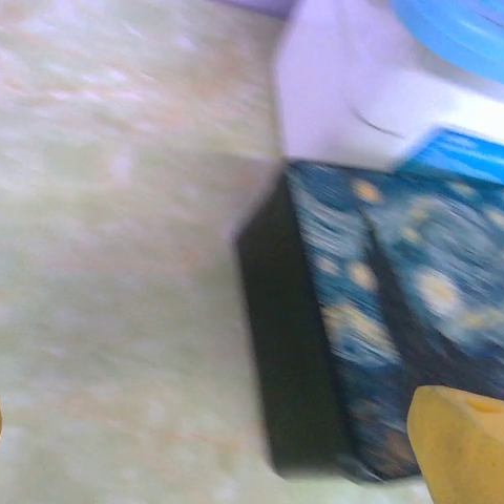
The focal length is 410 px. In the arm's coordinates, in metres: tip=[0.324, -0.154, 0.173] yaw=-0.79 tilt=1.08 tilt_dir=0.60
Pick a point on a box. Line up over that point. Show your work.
Box: at (356, 336)
Going straight down, the gripper lands at: (108, 446)
Offset right in the image ≈ 0.107 m
Offset up in the image ≈ 0.048 m
Image right, in the arm's axes = (cos(yaw), sin(yaw)) = (cos(-0.79), sin(-0.79)) = (0.704, -0.710)
Image up, in the arm's axes = (-sin(yaw), cos(yaw)) = (0.710, 0.704)
Move = offset right × image right + offset up × image up = 0.107 × (0.704, -0.710) + 0.048 × (0.710, 0.704) = (0.109, -0.042) m
Target = tip + move = (0.324, -0.154) + (0.109, -0.042) = (0.433, -0.196) m
Length of the move = √(0.109² + (-0.042)²) = 0.117 m
Lined up before the move (within 0.02 m)? 0.117 ≥ 0.02, so no
